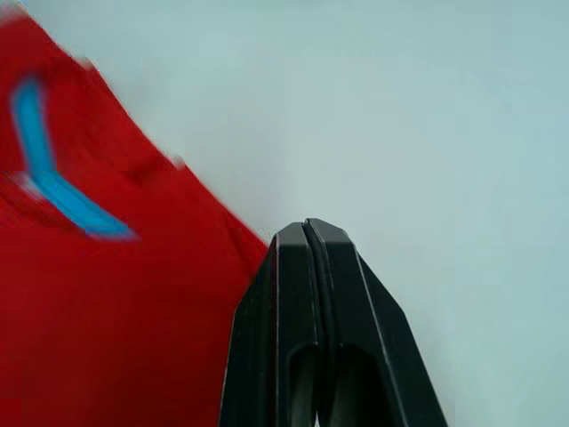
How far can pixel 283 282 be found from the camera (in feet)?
0.211

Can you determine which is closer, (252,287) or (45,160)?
(252,287)

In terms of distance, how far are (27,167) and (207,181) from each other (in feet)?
0.282

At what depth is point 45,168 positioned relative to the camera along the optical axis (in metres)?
0.164

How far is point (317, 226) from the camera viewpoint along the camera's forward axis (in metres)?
0.084

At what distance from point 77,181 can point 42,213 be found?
2.1 cm

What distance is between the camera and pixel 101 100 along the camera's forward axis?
7.39 inches

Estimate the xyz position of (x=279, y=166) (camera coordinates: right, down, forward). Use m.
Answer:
(-0.002, -0.023, 0.178)

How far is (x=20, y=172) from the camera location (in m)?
0.162

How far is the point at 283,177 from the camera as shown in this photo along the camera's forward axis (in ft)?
0.563

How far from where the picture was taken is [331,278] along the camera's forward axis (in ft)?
0.212

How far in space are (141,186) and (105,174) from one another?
1.9 centimetres

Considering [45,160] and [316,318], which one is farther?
[45,160]

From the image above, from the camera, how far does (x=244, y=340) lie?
0.058 metres

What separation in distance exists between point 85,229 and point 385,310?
14.0cm

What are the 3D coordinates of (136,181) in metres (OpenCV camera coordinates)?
(-0.070, -0.015, 0.165)

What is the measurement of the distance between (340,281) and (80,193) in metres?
0.143

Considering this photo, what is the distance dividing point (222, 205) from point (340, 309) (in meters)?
0.105

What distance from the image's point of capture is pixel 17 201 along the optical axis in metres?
0.156

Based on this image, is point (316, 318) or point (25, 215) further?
point (25, 215)

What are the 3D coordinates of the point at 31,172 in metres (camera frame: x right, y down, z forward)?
(-0.119, -0.019, 0.162)
